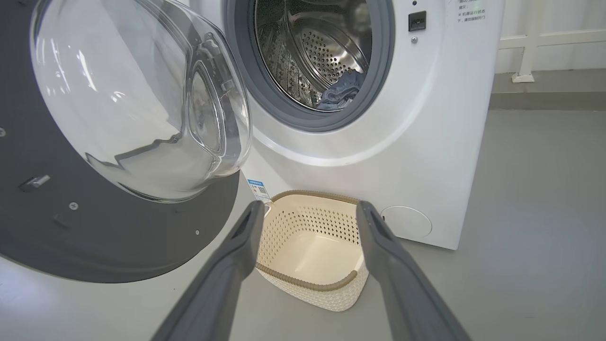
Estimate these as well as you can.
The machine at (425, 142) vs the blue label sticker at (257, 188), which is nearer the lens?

the machine

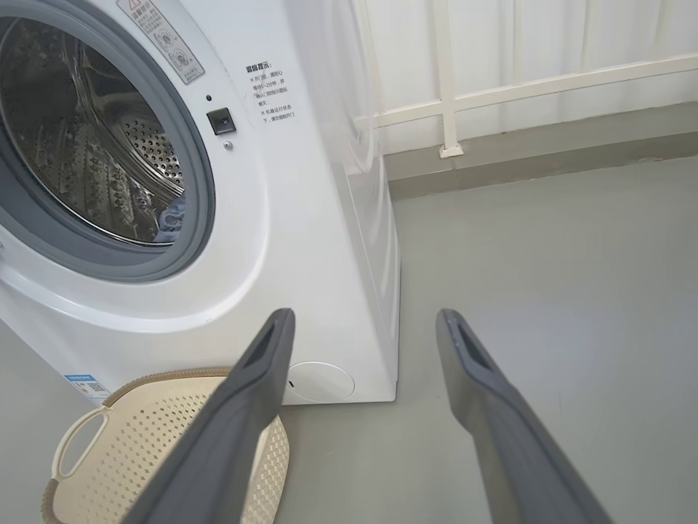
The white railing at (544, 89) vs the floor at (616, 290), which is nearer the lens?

the floor

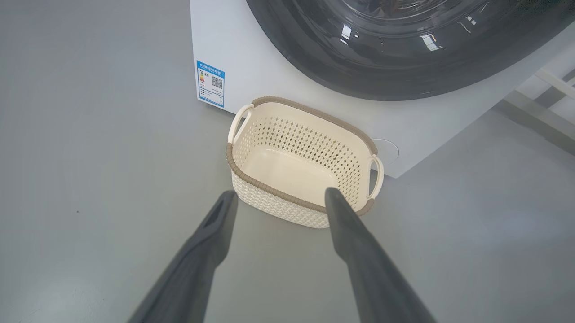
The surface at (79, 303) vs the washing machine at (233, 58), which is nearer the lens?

the surface at (79, 303)

